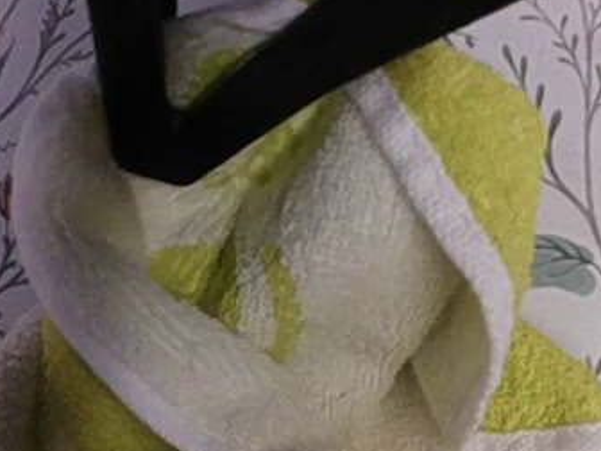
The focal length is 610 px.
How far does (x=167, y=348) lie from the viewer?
8.9 cm

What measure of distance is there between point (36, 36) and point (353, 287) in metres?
0.109

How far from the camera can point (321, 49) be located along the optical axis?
0.268ft

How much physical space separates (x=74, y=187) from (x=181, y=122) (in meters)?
0.020

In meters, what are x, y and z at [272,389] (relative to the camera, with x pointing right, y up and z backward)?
(-0.005, -0.026, -0.096)

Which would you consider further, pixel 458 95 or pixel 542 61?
pixel 542 61

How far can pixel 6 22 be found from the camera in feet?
0.487

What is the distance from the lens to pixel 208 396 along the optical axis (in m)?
0.089

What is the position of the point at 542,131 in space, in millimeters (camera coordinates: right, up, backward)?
(42, 16, -99)

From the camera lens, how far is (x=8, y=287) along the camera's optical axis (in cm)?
13.8

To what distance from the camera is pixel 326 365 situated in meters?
0.103

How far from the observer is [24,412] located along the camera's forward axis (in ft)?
0.343

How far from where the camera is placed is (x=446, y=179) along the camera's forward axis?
93 mm

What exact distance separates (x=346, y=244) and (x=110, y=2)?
0.167ft

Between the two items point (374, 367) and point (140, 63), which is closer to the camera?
point (140, 63)

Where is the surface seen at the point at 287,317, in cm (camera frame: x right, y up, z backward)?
(-0.2, -1.5, -9.9)

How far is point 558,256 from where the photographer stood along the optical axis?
120 millimetres

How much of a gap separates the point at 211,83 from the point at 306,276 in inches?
1.35

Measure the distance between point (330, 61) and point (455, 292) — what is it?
46 millimetres

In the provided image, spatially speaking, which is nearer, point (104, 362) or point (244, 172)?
point (104, 362)
